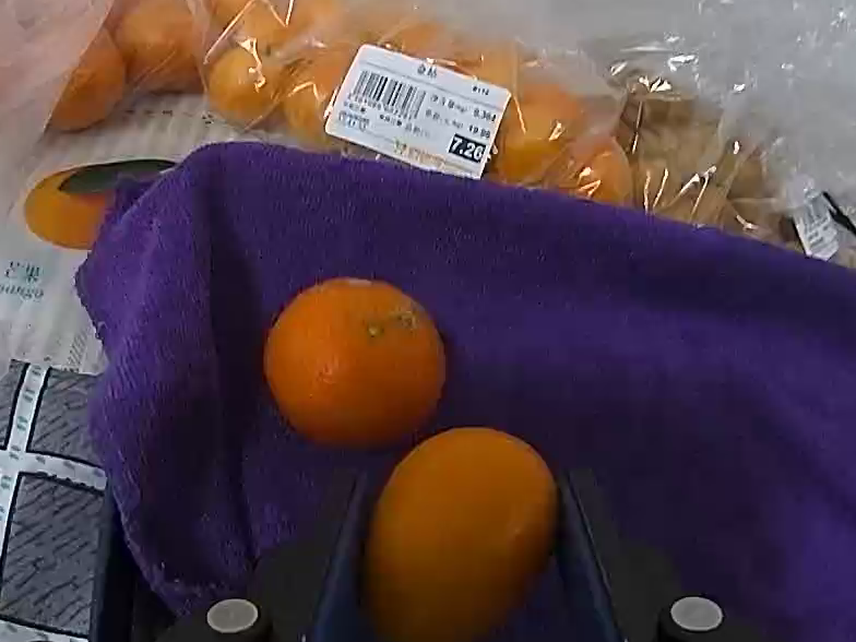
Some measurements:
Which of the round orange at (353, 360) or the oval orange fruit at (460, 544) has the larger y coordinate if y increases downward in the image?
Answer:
the oval orange fruit
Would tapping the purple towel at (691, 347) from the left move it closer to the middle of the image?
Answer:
no
